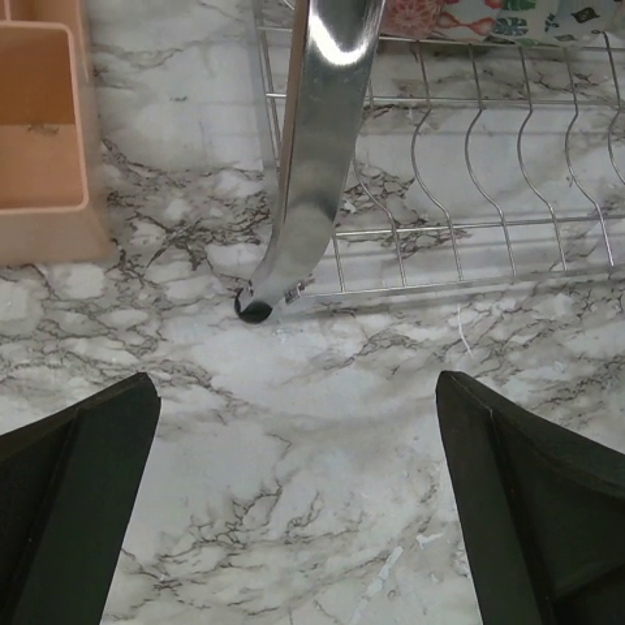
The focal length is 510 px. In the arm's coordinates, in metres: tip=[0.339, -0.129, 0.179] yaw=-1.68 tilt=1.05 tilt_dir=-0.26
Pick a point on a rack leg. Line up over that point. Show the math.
Rack leg: at (335, 31)
Spot straight below the gripper: (234, 392)
Gap right in the image: about -0.001 m
Gap up in the image: about 0.077 m
Image right, in the arm's axes = (cos(yaw), sin(yaw)) = (cos(-1.68), sin(-1.68)) = (-0.109, -0.994)
Image up, in the arm's axes = (-sin(yaw), cos(yaw)) = (0.994, -0.109)
Move = gap right * image right + gap up * image up = -0.001 * (-0.109, -0.994) + 0.077 * (0.994, -0.109) = (0.077, -0.007) m
Goal = tip + move = (0.339, -0.129) + (0.077, -0.007) = (0.416, -0.136) m
Distance to move = sqrt(0.077^2 + (-0.007)^2) = 0.077 m
Lined up before moving (within 0.02 m)? 0.077 >= 0.02, so no
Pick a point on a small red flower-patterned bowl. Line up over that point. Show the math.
Small red flower-patterned bowl: at (410, 26)
Spot straight below the gripper: (234, 392)
Gap right in the image: about 0.082 m
Gap up in the image: about 0.197 m
Image right, in the arm's axes = (cos(yaw), sin(yaw)) = (cos(-1.68), sin(-1.68)) = (-0.109, -0.994)
Image up, in the arm's axes = (-sin(yaw), cos(yaw)) = (0.994, -0.109)
Move = gap right * image right + gap up * image up = 0.082 * (-0.109, -0.994) + 0.197 * (0.994, -0.109) = (0.187, -0.103) m
Goal = tip + move = (0.339, -0.129) + (0.187, -0.103) = (0.526, -0.232) m
Distance to move = sqrt(0.187^2 + (-0.103)^2) = 0.213 m
Lined up before moving (within 0.02 m)? 0.213 >= 0.02, so no
